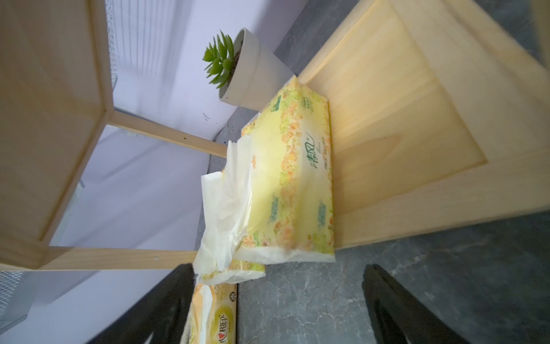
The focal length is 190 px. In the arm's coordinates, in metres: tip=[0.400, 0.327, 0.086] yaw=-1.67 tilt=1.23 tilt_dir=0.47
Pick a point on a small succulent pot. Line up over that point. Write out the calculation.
Small succulent pot: at (262, 74)
Going straight down, the gripper lands at: (367, 276)
Offset right in the image ≈ -0.066 m
Offset up in the image ≈ 0.212 m
Image right, in the arm's axes = (cos(yaw), sin(yaw)) = (cos(-1.67), sin(-1.67)) = (-0.099, -0.995)
Image up, in the arm's axes = (-sin(yaw), cos(yaw)) = (0.995, -0.099)
Move = offset right · image right + offset up · image up = -0.066 · (-0.099, -0.995) + 0.212 · (0.995, -0.099) = (0.217, 0.045) m
Target = tip + move = (0.400, 0.327) + (0.217, 0.045) = (0.617, 0.372) m
Distance to move = √(0.217² + 0.045²) = 0.222 m
Lined up before moving (within 0.02 m)? 0.222 ≥ 0.02, so no
